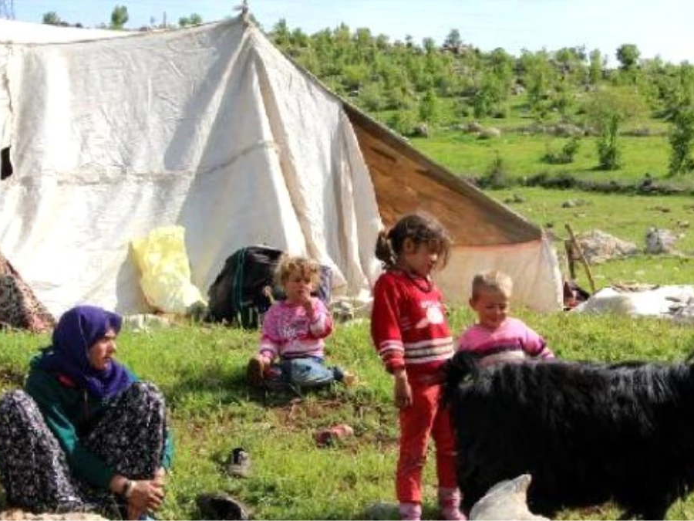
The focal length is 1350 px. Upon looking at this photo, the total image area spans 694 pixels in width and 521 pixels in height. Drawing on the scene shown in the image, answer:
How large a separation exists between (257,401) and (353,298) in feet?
11.9

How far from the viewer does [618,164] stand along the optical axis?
34.6 meters

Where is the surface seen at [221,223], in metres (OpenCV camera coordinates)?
(-0.99, -0.29, 10.66)

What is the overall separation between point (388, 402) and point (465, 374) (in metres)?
1.94

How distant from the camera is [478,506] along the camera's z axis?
11.8 feet

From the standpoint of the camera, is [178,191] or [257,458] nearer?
[257,458]

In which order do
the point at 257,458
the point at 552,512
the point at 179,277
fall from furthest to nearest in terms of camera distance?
the point at 179,277, the point at 257,458, the point at 552,512

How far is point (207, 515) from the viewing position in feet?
17.3

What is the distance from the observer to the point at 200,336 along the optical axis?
333 inches

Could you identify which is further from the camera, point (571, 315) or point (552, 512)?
point (571, 315)

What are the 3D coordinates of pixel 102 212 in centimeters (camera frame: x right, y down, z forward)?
(-189, -37, 1047)

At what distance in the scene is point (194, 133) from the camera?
10908 mm

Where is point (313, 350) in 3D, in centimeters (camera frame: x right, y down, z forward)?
(-18, 47, 708)

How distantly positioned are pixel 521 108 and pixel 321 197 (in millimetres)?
37167

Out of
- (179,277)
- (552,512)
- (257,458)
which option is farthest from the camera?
(179,277)

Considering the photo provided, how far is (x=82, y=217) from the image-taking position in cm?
1040

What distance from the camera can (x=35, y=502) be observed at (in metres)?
4.80

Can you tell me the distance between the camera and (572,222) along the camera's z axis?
25703 mm

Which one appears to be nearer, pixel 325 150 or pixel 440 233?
pixel 440 233

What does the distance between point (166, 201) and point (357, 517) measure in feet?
18.8

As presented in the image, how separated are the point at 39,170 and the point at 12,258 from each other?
82 centimetres

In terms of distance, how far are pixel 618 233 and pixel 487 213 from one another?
42.3 feet

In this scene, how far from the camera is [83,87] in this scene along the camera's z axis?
1087cm
